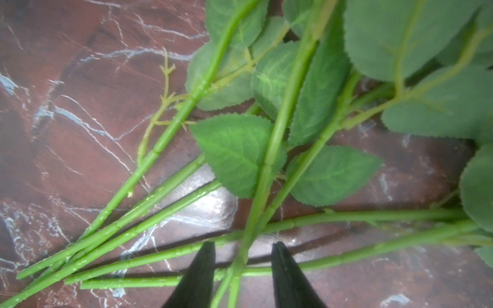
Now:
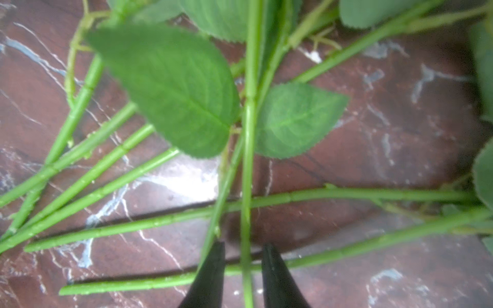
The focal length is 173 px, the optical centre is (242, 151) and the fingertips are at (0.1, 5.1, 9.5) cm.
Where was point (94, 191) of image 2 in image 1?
[128, 230]
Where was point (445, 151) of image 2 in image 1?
[438, 187]
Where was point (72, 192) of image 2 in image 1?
[110, 232]
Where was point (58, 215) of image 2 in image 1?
[98, 252]
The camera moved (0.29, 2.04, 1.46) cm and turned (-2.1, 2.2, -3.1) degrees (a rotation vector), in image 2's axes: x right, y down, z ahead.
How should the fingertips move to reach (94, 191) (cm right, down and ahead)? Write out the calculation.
Match in image 1: (128, 230)
Lens distortion: small, but non-square pixels can throw off triangulation
Estimated depth ≈ 10.9 cm
Right of the camera ≈ -9.3 cm
Down from the camera ≈ 2.3 cm
Offset = (right, down, depth) − fingertips = (-9.3, 2.3, 10.9) − (0.1, 5.1, 9.5) = (-9.4, -2.8, 1.4) cm
If I closed now, would that point be between the fingertips? no
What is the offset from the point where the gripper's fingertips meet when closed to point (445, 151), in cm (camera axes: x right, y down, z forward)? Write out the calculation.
Match in image 1: (438, 187)
Lens distortion: small
Corrected for the turn = (438, 187) rotated by (2.1, -2.2, 3.1) degrees = (420, 189)
Shift in y = 189 − 151 = 38 px
Pixels from centre = 189 − 151 = 38 px
Depth = (focal length × move down − pixels from centre × move ahead) / shift = (173 × 2.04 − 38 × 1.46) / 38 = (352.92 − 55.48) / 38 = 297.44 / 38 = 7.8 cm
Right of the camera = (x − centre x) × depth / focal length = (445 − 242) × 7.8 / 173 = 9.2 cm
Down from the camera = (y − centre y) × depth / focal length = (151 − 151) × 7.8 / 173 = 0.0 cm
Offset = (right, down, depth) − fingertips = (9.2, 0.0, 7.8) − (0.1, 5.1, 9.5) = (9.1, -5.1, -1.7) cm
If I closed now, would that point be between the fingertips? no
